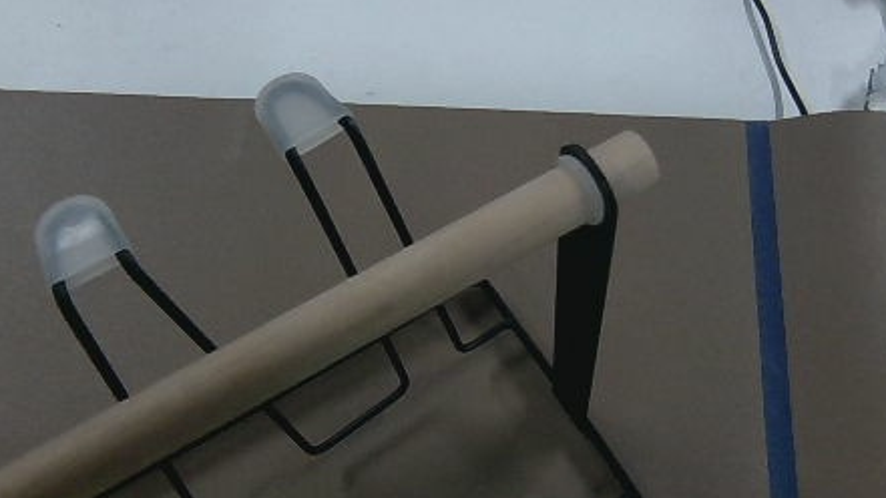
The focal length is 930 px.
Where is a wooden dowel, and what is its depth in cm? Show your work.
Pixel: (27, 494)
Opposite edges: (179, 372), (212, 430)
Size in pixels = √((212 − 179)² + (430 − 372)²) = 67 px
Physical size ≈ 1.3 cm
Depth = focal length × physical size / size in pixels = 930 × 1.3 / 67 = 18.0 cm
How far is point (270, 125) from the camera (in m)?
0.238
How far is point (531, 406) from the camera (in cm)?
35.9
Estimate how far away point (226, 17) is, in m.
0.595
